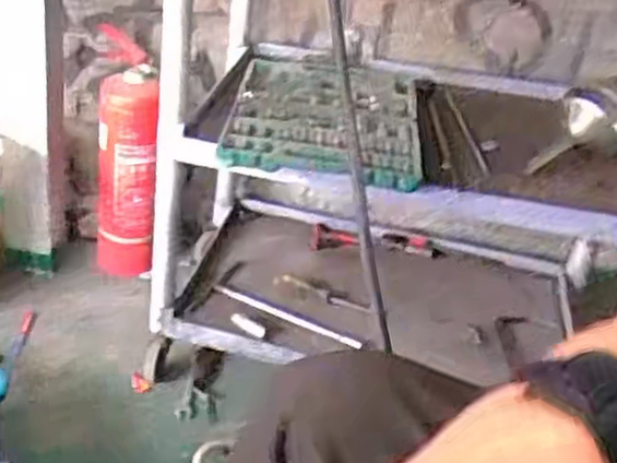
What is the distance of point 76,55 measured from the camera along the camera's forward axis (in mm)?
1582

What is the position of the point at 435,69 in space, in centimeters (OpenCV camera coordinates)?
(22.7, -30.3, 157.1)

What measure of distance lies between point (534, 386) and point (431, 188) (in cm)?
81.7

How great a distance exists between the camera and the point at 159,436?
125.1 centimetres

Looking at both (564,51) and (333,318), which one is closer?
(333,318)

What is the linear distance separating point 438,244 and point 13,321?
0.82 metres

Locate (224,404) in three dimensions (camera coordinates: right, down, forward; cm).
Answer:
(-14.1, 28.4, 133.9)

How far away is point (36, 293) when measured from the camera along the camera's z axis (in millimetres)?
1534

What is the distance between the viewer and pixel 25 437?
3.818 feet

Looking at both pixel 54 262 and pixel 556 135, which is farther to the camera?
pixel 54 262

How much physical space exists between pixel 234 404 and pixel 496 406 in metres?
1.04

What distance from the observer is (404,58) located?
158.1 cm

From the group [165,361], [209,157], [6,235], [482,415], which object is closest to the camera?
[482,415]

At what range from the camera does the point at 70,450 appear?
1170 mm

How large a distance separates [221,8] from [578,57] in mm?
679

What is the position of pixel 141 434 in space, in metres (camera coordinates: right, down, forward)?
(-0.261, 0.317, 1.248)

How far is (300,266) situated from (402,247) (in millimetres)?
219

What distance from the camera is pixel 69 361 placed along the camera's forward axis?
1.40 meters

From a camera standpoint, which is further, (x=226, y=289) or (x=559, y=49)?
(x=559, y=49)

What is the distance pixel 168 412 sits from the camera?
130.8cm

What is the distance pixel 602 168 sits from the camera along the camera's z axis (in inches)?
46.30

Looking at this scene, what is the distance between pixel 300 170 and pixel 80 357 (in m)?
0.58

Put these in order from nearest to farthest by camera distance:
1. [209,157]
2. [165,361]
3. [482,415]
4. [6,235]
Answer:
[482,415] → [209,157] → [165,361] → [6,235]
